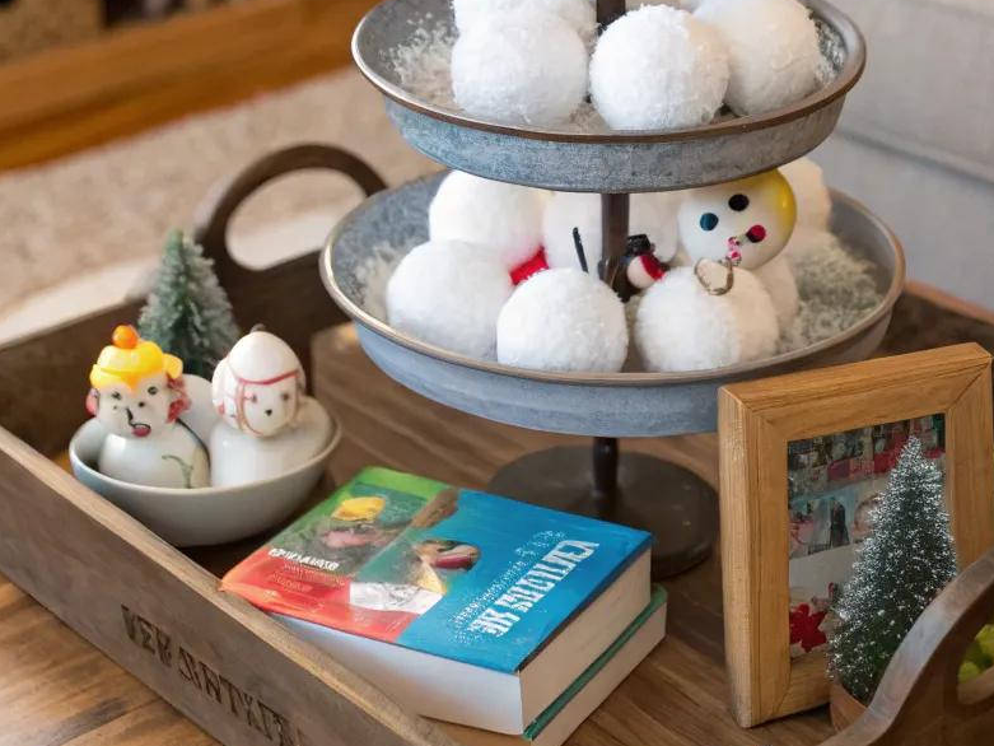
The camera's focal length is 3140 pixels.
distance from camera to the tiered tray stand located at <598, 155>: 1.7 m
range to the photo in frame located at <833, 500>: 1.7 m
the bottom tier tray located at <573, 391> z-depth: 1.8 m
